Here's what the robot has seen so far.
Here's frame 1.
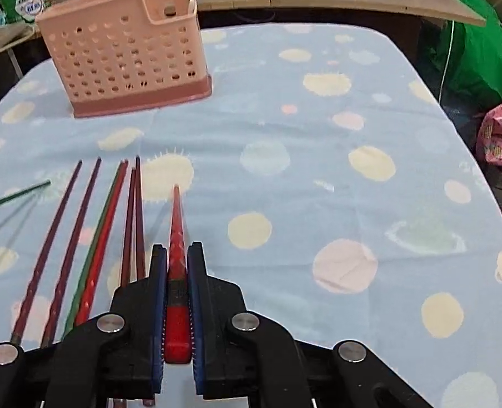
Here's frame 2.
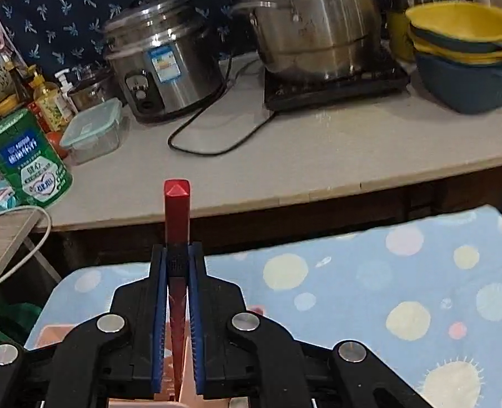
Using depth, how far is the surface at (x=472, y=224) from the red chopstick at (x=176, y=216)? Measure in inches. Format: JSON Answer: {"answer_in": 16.2}
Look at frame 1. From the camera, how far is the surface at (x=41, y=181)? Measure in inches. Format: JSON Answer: {"answer_in": 12.6}
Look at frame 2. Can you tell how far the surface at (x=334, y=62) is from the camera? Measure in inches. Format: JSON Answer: {"answer_in": 22.0}
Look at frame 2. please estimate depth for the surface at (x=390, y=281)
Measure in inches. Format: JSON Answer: {"answer_in": 14.1}
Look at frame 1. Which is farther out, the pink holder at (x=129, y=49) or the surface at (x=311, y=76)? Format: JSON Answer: {"answer": "surface at (x=311, y=76)"}
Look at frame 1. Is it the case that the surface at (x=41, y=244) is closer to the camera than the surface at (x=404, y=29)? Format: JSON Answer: {"answer": true}
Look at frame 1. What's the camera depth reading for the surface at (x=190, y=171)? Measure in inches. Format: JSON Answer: {"answer_in": 12.4}
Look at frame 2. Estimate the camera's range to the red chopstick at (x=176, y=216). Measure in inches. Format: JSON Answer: {"answer_in": 4.1}
